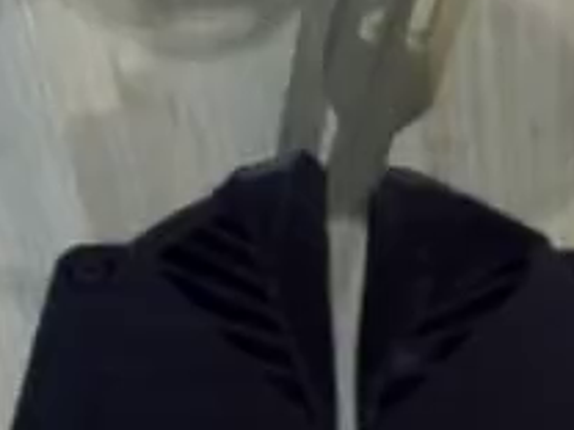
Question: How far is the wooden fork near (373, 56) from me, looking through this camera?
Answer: Roughly 7.7 in

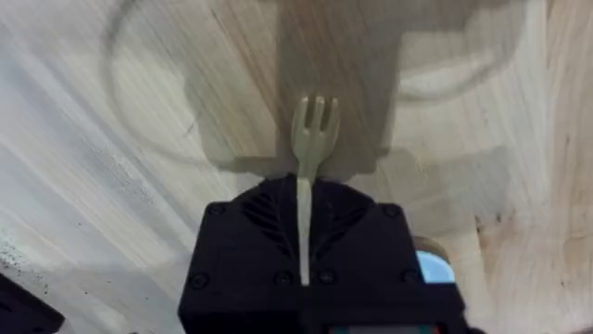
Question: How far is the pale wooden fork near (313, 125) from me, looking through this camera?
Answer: Roughly 7.1 in

